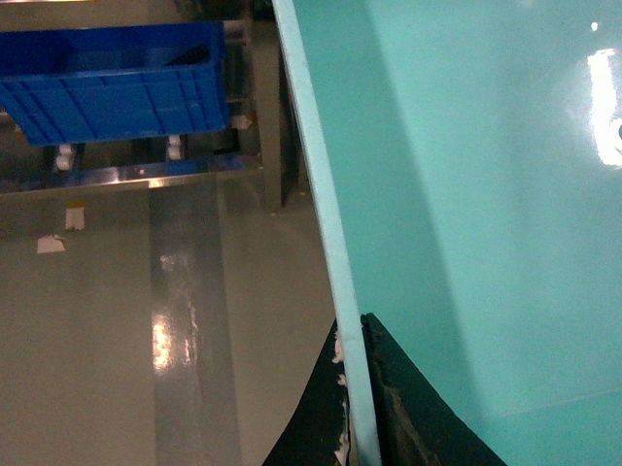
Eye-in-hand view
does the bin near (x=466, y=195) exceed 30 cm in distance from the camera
no
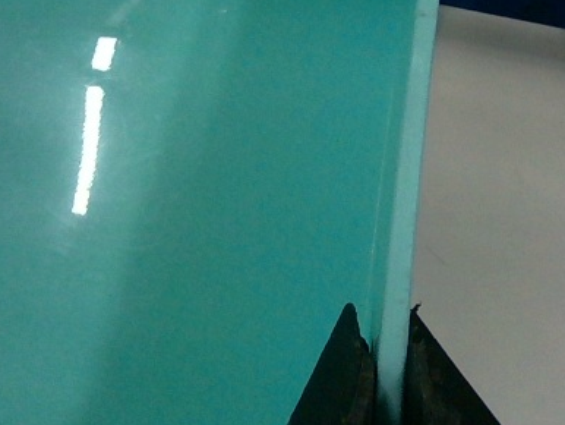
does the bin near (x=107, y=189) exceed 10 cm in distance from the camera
yes
